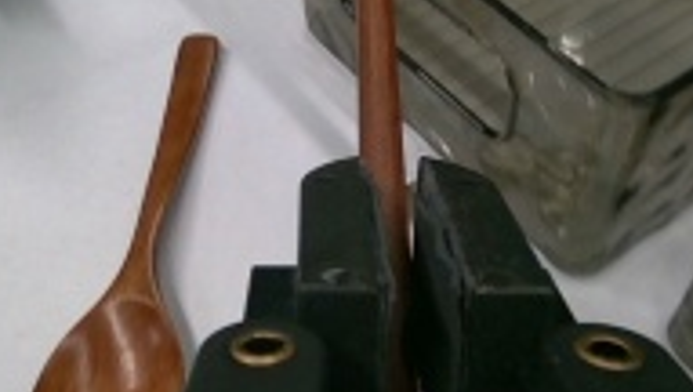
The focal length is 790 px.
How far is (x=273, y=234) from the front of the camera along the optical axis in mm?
251

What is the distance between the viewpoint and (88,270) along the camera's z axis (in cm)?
24.9

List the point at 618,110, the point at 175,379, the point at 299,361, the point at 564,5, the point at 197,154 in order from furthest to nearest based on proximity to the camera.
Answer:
the point at 564,5
the point at 197,154
the point at 175,379
the point at 618,110
the point at 299,361

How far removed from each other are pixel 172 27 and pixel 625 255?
194 millimetres

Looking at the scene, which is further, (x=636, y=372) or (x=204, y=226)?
(x=204, y=226)

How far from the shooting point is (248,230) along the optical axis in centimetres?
25.3

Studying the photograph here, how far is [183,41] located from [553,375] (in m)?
0.259

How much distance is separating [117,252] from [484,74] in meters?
0.127

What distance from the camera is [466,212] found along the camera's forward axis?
0.284ft

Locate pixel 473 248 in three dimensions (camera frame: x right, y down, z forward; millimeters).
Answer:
(12, 5, 79)

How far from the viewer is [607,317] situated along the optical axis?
0.227 m

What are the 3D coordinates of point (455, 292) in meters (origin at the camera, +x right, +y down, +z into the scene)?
(0.010, 0.009, 0.075)

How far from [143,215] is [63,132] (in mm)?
63

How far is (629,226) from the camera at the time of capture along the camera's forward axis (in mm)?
226

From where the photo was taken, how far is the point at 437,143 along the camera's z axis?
0.263 metres

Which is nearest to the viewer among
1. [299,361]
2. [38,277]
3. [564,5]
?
[299,361]

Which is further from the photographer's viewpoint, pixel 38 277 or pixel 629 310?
pixel 38 277

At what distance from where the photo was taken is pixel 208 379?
6.3 cm

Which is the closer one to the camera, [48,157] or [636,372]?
[636,372]

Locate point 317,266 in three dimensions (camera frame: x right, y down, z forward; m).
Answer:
(-0.003, 0.007, 0.075)

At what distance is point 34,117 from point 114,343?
4.59 inches

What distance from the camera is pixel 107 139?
0.927 ft
